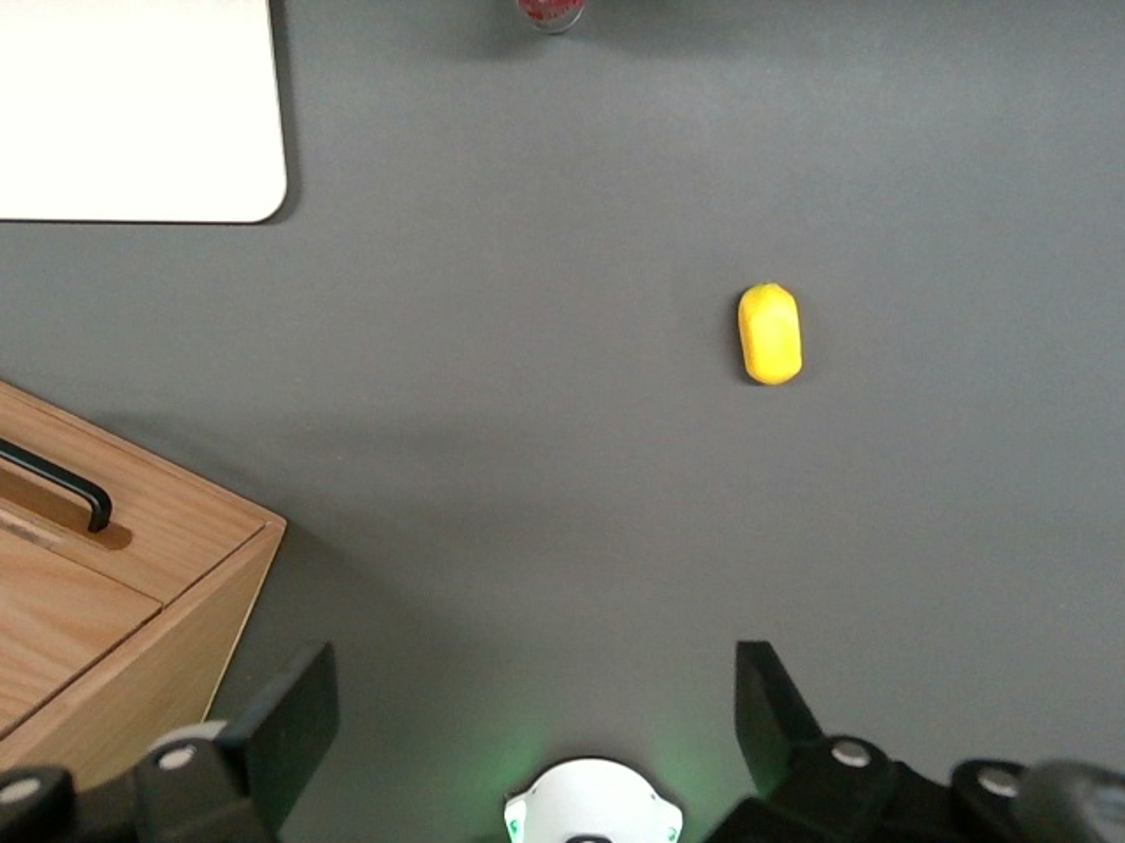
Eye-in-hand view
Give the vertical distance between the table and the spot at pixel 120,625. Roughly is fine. 20 centimeters
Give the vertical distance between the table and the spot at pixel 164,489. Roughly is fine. 4 centimeters
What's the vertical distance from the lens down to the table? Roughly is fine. 58 centimeters
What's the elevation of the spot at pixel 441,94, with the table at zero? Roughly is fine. 0 centimeters
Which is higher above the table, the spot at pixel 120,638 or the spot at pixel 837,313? The spot at pixel 120,638
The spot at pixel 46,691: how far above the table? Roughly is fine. 27 centimeters
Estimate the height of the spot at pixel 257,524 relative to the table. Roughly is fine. 3 centimeters
